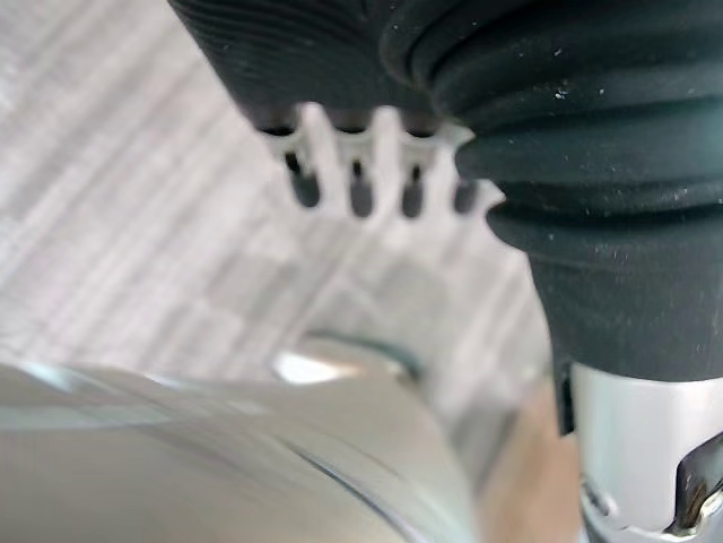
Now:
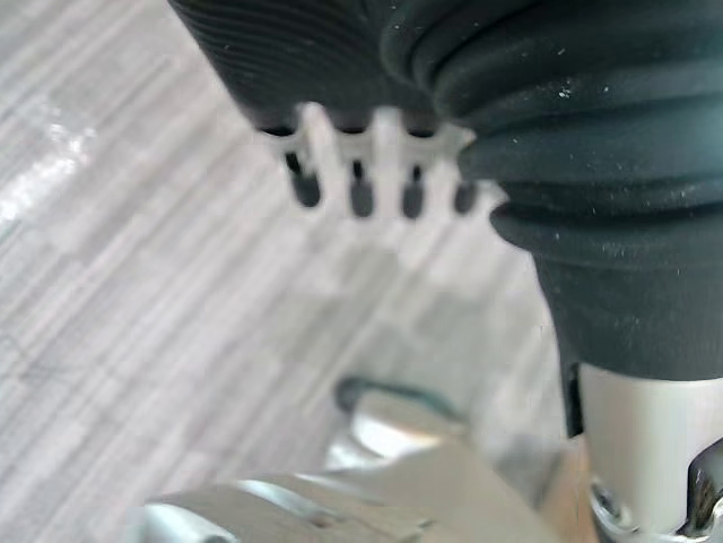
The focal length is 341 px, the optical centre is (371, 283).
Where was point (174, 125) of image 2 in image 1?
[110, 63]
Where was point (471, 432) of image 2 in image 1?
[431, 388]
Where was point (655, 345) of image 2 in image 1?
on the gripper
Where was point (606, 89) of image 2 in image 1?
on the gripper
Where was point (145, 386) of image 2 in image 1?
[94, 348]
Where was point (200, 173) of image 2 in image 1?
[142, 119]
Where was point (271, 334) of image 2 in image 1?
[228, 293]
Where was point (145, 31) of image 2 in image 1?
out of view
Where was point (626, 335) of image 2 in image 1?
on the gripper
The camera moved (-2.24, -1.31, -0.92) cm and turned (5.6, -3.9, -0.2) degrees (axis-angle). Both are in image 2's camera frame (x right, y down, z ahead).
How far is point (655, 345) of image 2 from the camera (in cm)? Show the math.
Match in image 1: it moves with the camera, so can't triangulate
Estimated depth ≈ 6.8 cm
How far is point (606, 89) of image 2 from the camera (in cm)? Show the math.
Match in image 1: it moves with the camera, so can't triangulate
Estimated depth ≈ 5.1 cm
